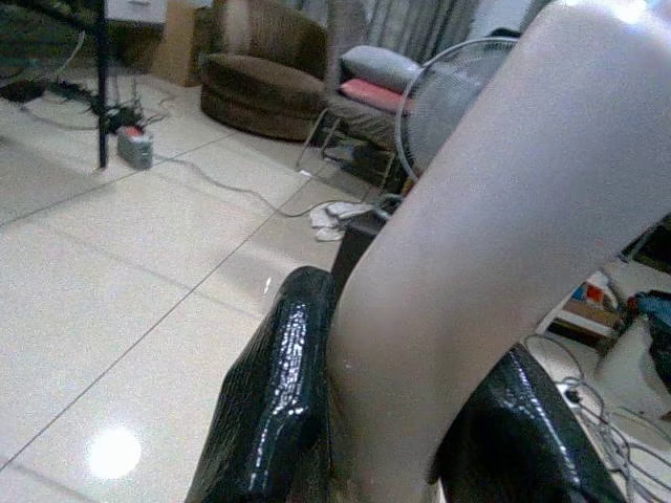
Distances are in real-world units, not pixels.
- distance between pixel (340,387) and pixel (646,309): 135.6 cm
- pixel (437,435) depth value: 6.2 cm
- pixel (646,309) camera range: 112.6 cm
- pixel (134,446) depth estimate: 70.7 cm
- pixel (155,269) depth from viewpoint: 106.0 cm
